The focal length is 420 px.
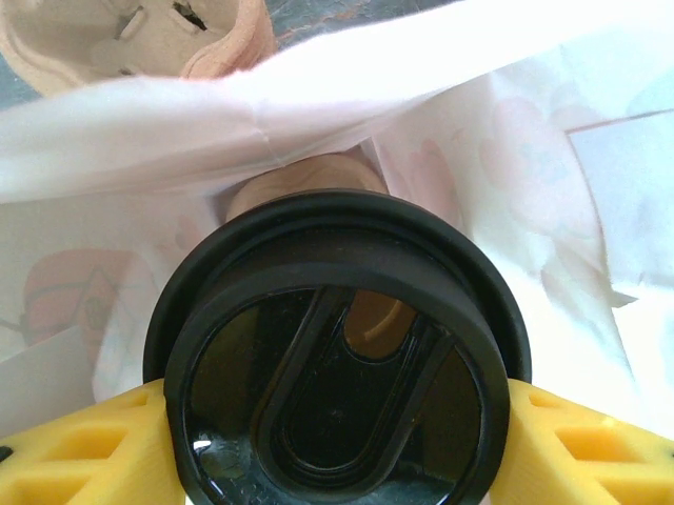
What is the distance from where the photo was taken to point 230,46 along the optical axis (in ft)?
0.59

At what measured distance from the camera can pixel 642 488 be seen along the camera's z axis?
0.187 ft

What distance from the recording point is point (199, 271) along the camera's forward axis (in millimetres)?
90

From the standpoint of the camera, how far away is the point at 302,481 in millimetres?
85

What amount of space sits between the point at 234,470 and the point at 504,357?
65 mm

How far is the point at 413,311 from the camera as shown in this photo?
0.254ft

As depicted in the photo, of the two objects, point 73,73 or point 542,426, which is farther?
point 73,73

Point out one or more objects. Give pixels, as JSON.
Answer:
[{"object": "coffee cup", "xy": [317, 184]}]

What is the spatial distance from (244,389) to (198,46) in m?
0.20

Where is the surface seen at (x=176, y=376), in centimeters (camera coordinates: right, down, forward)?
(-3.0, 2.4, 8.0)

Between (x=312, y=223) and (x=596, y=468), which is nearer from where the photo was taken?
(x=596, y=468)

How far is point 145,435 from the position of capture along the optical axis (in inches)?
2.83

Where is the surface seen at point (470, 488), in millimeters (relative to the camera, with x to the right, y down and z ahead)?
(28, 47, 82)

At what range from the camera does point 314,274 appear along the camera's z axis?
0.07 m

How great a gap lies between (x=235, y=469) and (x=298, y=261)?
4.6 centimetres

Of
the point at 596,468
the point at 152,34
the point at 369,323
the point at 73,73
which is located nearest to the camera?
the point at 596,468

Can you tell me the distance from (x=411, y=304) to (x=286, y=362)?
27mm

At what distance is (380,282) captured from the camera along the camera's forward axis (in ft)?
0.24
